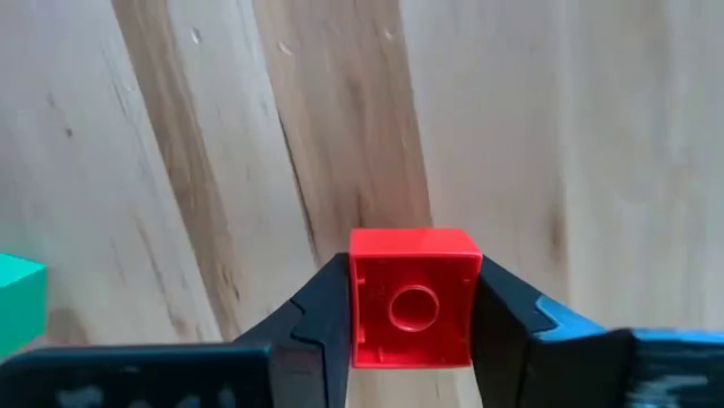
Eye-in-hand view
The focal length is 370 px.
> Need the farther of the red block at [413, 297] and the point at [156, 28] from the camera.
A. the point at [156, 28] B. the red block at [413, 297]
A. the point at [156, 28]
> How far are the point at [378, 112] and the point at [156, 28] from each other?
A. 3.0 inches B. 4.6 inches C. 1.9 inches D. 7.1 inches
A. 3.0 inches
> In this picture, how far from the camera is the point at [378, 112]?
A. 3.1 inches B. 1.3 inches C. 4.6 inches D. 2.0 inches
C. 4.6 inches
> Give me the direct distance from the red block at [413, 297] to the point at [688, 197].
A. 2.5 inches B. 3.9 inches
B. 3.9 inches
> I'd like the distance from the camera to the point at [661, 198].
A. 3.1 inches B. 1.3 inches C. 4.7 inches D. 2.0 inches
C. 4.7 inches
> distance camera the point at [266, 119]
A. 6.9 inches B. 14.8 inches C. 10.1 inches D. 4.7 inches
D. 4.7 inches
